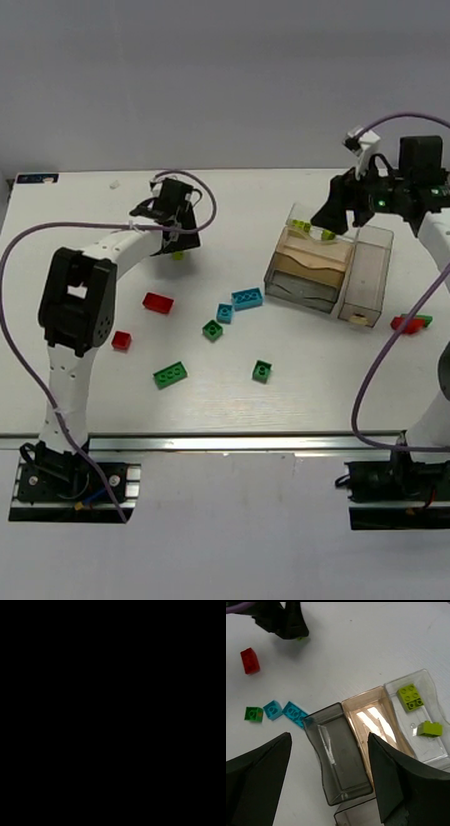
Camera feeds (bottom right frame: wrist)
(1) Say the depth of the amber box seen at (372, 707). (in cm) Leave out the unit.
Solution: 38.0
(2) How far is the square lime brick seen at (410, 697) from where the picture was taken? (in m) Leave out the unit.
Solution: 0.346
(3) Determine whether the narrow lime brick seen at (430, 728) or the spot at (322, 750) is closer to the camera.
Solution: narrow lime brick seen at (430, 728)
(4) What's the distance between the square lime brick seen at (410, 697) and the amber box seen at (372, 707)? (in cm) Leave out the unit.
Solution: 7.6
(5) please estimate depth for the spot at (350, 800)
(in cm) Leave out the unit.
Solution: 29.2
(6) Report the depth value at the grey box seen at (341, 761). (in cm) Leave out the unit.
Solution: 36.9
